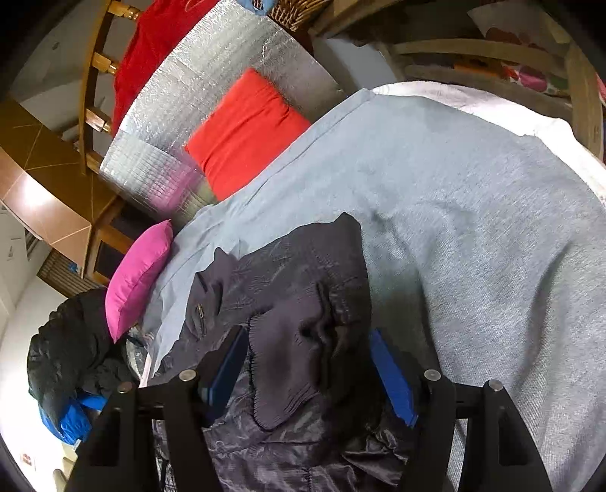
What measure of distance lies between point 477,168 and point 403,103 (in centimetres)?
24.3

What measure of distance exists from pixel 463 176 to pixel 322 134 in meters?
0.374

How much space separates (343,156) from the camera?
337 mm

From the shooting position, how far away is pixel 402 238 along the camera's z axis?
19.6 centimetres

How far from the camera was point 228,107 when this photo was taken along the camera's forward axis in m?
0.642

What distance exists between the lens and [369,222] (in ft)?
0.766

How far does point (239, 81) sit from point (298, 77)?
0.210 meters

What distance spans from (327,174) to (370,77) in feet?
2.349

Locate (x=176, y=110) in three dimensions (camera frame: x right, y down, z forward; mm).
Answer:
(-507, -601, 642)

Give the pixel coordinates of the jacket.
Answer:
[295, 273]

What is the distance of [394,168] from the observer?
0.245 meters

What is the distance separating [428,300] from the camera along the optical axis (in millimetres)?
153

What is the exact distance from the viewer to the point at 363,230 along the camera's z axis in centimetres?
23.6

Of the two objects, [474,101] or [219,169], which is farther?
[219,169]

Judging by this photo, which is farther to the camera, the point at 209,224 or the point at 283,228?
the point at 209,224

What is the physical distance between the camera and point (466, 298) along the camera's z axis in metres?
0.132

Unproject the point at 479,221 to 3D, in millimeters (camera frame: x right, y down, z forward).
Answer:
(138, -36, 147)

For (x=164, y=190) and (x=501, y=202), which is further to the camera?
(x=164, y=190)
